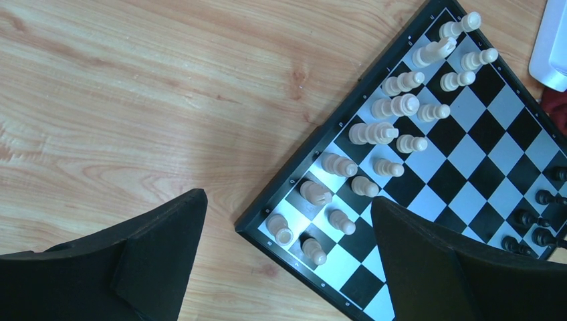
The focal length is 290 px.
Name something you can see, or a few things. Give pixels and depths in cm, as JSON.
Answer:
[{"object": "board", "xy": [481, 180], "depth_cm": 27.7}, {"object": "table", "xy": [134, 100], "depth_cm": 22.4}]

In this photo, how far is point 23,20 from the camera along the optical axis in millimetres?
205

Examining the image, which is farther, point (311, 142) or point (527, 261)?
point (311, 142)

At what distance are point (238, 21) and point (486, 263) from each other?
0.24 metres

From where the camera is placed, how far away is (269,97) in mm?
246

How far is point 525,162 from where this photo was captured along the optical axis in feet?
0.94

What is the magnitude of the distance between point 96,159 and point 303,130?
168 millimetres

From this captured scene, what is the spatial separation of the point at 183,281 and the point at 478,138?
11.07 inches

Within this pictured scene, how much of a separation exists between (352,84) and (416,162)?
0.09 metres

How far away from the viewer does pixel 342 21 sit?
25.2 cm

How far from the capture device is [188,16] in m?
0.23

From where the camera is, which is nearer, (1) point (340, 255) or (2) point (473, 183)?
(1) point (340, 255)

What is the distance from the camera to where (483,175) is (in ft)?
0.91

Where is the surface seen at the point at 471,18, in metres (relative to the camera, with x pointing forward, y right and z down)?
(0.224, 0.144, -0.114)

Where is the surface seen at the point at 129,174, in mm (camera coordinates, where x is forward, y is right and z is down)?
(229, -127, 9)

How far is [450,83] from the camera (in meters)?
0.25

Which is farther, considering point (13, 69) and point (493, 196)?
point (493, 196)

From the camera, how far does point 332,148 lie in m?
0.24
